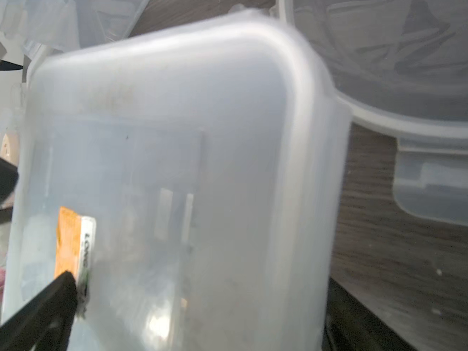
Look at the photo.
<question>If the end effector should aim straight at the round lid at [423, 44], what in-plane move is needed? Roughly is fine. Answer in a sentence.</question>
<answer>The alignment correction needed for the round lid at [423, 44] in the tool frame is 9 centimetres to the right and 8 centimetres up.</answer>
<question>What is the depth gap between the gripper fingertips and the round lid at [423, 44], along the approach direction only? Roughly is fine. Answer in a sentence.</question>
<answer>Counting only the direction the gripper points, the round lid at [423, 44] is ahead of the jaw tips by 5 centimetres.</answer>
